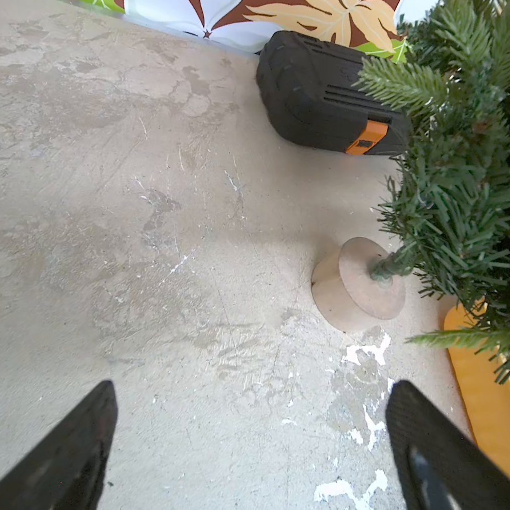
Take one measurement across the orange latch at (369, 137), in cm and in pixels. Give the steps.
Real span: about 5.0 cm
Endpoints: (356, 155), (380, 123)
Span in pixels = sqrt((380 - 356)^2 + (155 - 123)^2) = 40 px
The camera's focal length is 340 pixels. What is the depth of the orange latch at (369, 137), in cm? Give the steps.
Distance = focal length * real span / span in pixels = 340 * 5.0 / 40 = 42.5 cm
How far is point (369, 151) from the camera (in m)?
0.473
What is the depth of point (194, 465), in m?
0.230
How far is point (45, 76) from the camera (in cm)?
33.0
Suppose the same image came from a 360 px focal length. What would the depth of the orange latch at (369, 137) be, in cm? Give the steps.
Distance = focal length * real span / span in pixels = 360 * 5.0 / 40 = 45.0 cm
